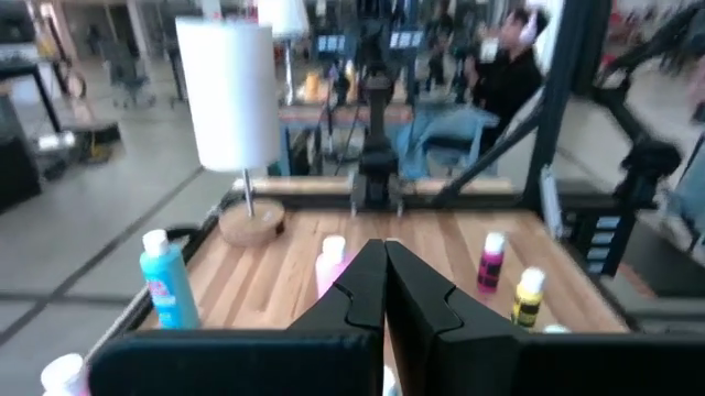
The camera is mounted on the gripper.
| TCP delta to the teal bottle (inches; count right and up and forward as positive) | (-10.2, -7.1, 12.0) |
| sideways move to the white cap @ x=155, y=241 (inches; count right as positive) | -10.5 |
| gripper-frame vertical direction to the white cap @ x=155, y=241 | down |
